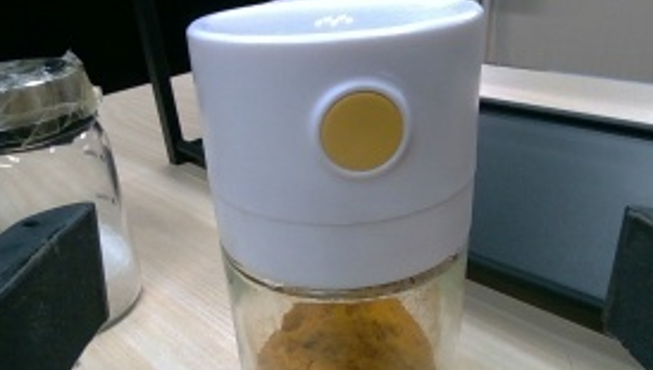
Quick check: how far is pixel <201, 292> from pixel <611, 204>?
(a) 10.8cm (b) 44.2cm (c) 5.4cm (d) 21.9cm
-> (d) 21.9cm
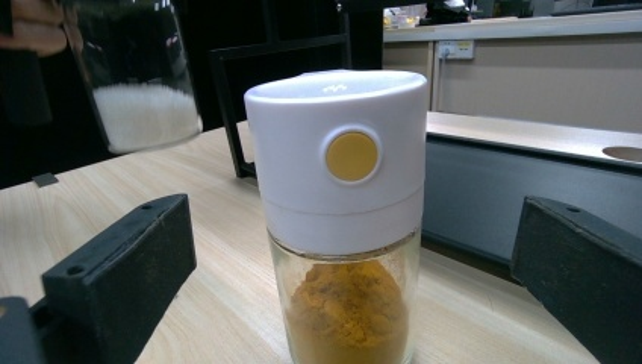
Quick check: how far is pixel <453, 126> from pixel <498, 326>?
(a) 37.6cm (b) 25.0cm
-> (a) 37.6cm
